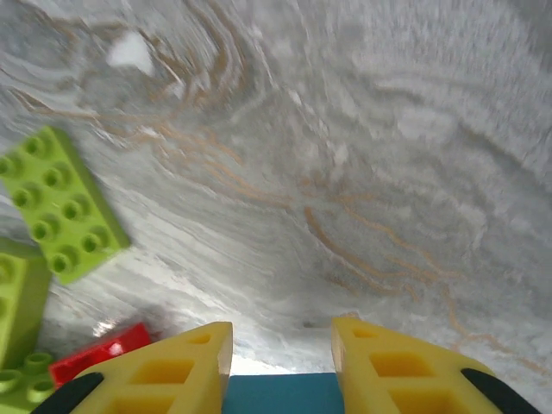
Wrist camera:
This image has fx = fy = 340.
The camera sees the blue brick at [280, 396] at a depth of 8 cm.
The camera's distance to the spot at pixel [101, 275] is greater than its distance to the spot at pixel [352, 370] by 9 cm.
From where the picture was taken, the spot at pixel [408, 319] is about 14 cm away.
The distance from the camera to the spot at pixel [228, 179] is 15 cm.
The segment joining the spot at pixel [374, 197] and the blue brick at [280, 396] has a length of 9 cm.
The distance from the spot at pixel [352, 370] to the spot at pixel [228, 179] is 10 cm.
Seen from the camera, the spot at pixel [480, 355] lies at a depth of 14 cm.
